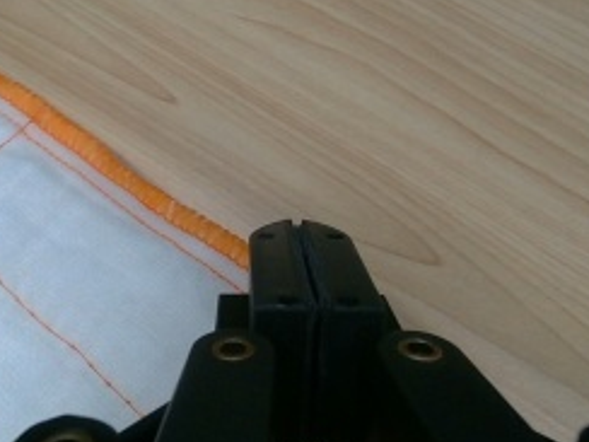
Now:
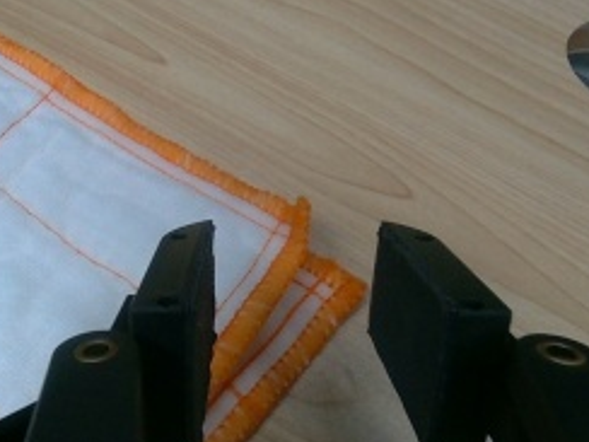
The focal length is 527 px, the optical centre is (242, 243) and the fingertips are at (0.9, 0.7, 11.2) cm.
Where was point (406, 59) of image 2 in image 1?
[435, 105]
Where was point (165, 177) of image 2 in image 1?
[141, 227]
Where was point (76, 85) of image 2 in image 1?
[56, 118]
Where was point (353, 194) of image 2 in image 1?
[376, 259]
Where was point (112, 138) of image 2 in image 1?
[88, 179]
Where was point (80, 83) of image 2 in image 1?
[63, 115]
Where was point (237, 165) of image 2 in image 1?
[243, 219]
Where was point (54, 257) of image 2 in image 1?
[2, 319]
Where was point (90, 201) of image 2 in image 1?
[50, 253]
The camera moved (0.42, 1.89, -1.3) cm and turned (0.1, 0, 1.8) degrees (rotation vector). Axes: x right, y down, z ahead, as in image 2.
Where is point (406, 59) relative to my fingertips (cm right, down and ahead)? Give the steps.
Match in image 1: (435, 105)
Lens distortion: small
Corrected for the turn = (435, 105) rotated by (-0.1, 0, -1.8) degrees = (430, 100)
Disparity in y = 100 − 59 = 41 px
Pixels from centre = 100 − 243 = -143 px
Depth = (focal length × move down − pixels from centre × move ahead) / disparity = (527 × 1.89 − (-143) × (-1.3)) / 41 = (996.03 − 185.9) / 41 = 810.13 / 41 = 19.8 cm
Right of the camera = (x − centre x) × depth / focal length = (406 − 242) × 19.8 / 527 = 6.2 cm
Down from the camera = (y − centre y) × depth / focal length = (59 − 243) × 19.8 / 527 = -6.9 cm
Offset = (right, down, depth) − fingertips = (6.2, -6.9, 19.8) − (0.9, 0.7, 11.2) = (5.3, -7.6, 8.6) cm
Between the fingers? no
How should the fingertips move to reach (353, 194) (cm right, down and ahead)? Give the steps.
Match in image 1: (376, 259)
Lens distortion: small
Corrected for the turn = (376, 259) rotated by (-0.1, 0, -1.8) degrees = (376, 256)
Disparity in y = 256 − 194 = 62 px
Pixels from centre = 256 − 243 = 13 px
Depth = (focal length × move down − pixels from centre × move ahead) / disparity = (527 × 1.89 − 13 × (-1.3)) / 62 = (996.03 − (-16.9)) / 62 = 1012.93 / 62 = 16.3 cm
Right of the camera = (x − centre x) × depth / focal length = (353 − 242) × 16.3 / 527 = 3.4 cm
Down from the camera = (y − centre y) × depth / focal length = (194 − 243) × 16.3 / 527 = -1.5 cm
Offset = (right, down, depth) − fingertips = (3.4, -1.5, 16.3) − (0.9, 0.7, 11.2) = (2.5, -2.2, 5.1) cm
Between the fingers? no
